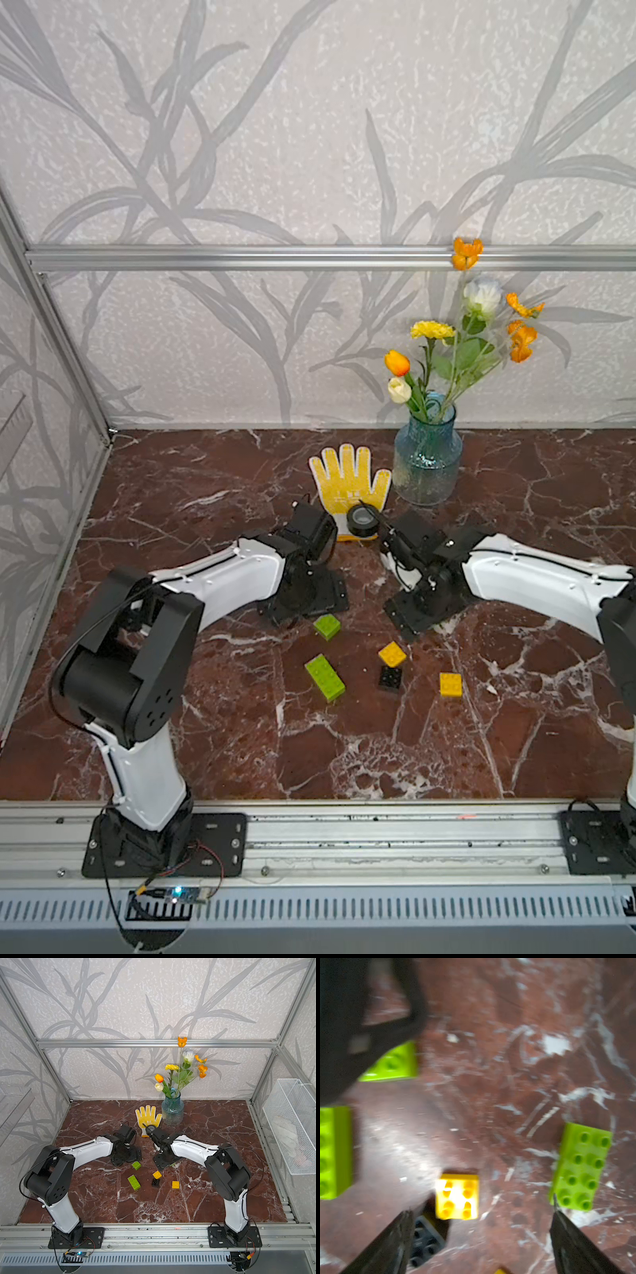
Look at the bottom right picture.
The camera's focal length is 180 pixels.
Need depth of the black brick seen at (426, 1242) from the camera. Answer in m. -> 0.136 m.
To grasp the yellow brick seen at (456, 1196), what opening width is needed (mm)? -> 35 mm.
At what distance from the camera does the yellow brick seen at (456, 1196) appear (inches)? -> 5.6 in.
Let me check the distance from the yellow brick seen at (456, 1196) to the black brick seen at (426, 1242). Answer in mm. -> 39 mm.
